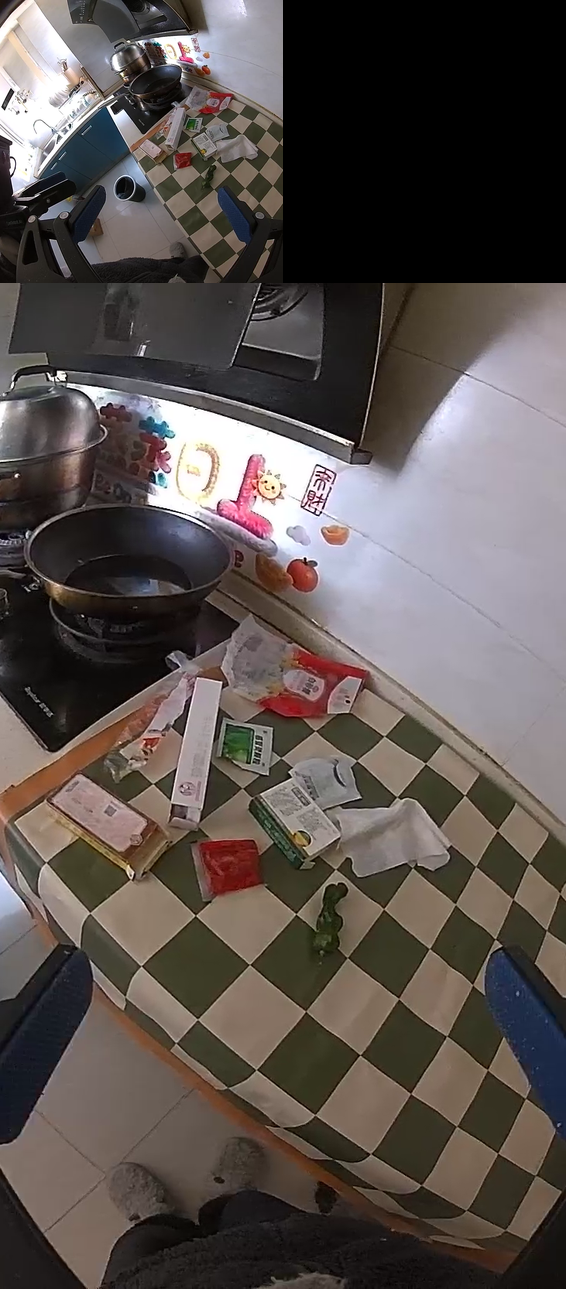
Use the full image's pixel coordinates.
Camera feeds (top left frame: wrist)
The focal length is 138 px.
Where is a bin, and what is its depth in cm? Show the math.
Location: (127, 188)
Edges: (116, 179), (139, 202)
Span in the image = sqrt((139 - 116)^2 + (202 - 179)^2) = 33 px
Physical span ≈ 30.5 cm
Depth = focal length * physical span / span in the image = 138 * 30.5 / 33 = 127.5 cm
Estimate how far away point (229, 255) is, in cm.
28.7
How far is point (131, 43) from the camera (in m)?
0.96
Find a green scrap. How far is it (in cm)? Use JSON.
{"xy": [209, 176], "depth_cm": 44.6}
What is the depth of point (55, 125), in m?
1.39
